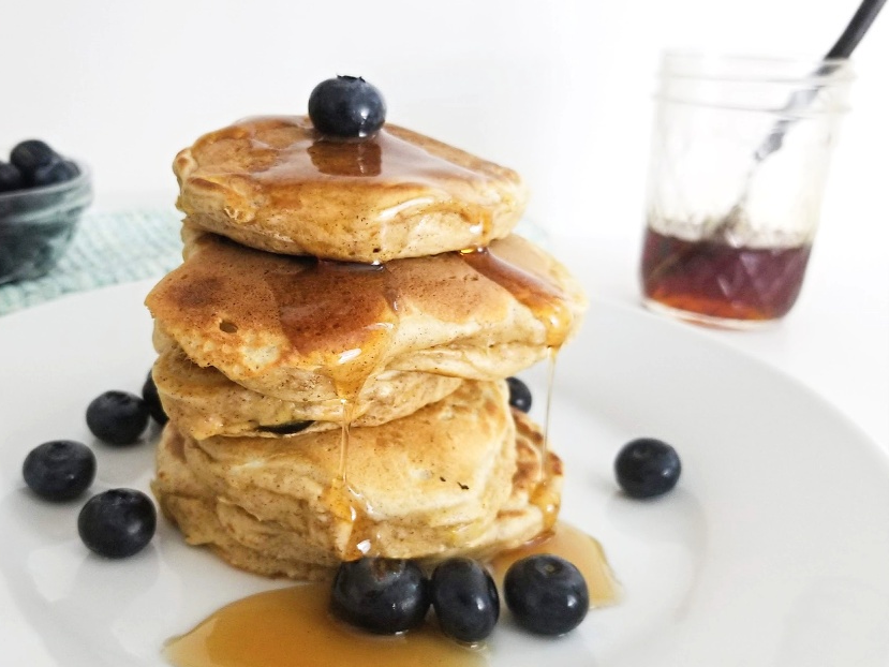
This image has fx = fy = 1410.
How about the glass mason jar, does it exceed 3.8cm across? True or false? true
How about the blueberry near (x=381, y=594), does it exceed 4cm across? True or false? false
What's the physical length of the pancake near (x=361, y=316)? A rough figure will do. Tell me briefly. My estimate is 9cm.
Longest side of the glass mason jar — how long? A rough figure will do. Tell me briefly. It measures roughly 9cm.
